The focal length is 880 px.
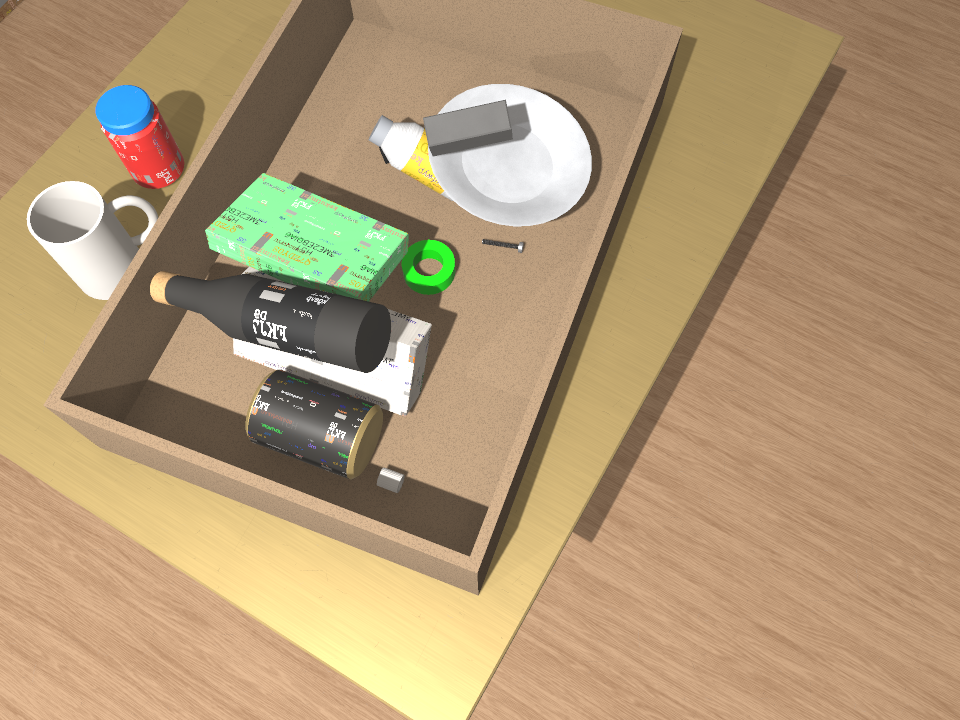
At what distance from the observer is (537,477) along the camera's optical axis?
0.852 metres

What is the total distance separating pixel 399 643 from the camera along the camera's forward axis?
79.2 centimetres

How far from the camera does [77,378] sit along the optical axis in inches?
30.46

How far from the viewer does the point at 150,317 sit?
85.7 cm

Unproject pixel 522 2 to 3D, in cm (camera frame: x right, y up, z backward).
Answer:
(4.6, 38.8, -95.4)

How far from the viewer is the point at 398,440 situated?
2.835ft

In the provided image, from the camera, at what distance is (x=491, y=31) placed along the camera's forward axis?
1.010 m

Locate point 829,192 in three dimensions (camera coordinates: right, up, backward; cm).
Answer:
(80.3, 38.5, -202.1)

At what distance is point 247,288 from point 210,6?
51.5 centimetres

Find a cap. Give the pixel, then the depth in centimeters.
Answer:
(390,480), 83.0 centimeters

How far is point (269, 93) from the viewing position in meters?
0.936

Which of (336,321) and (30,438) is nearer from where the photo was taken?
(336,321)

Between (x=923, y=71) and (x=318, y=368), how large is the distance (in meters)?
1.939

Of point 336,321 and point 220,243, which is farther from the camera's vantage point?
point 220,243

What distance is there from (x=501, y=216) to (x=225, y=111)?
11.62 inches

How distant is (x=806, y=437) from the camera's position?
1789mm

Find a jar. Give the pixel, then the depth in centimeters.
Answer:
(140, 136), 90.3 centimeters

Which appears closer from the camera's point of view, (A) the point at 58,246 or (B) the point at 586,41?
(A) the point at 58,246

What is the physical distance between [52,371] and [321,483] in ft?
1.012
